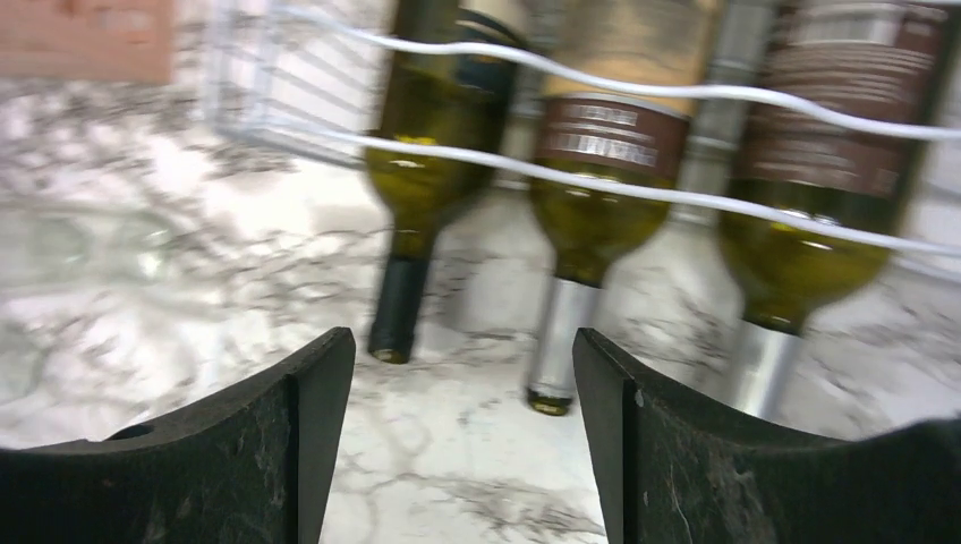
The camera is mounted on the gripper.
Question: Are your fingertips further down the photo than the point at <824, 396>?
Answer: No

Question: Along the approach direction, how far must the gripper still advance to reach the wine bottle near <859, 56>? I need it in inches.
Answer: 3.8 inches

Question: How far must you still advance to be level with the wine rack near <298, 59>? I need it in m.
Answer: 0.240 meters

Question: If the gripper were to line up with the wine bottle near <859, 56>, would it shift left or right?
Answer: Right

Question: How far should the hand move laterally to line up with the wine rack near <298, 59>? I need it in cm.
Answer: Left by 11.8 centimeters

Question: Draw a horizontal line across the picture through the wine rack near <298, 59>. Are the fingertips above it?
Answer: No

